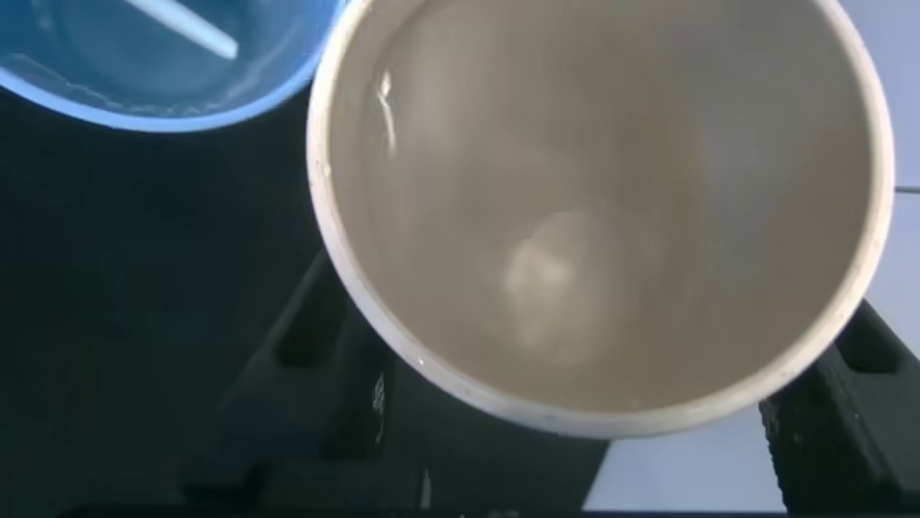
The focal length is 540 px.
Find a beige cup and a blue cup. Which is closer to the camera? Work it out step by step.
Beige cup: pixel (600, 146), depth ≈ 12.7 cm
Blue cup: pixel (168, 14), depth ≈ 18.1 cm
Compare the depths: 12.7 < 18.1
Closer: beige cup
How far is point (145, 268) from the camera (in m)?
0.193
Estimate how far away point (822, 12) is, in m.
0.083
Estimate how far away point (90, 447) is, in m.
0.185
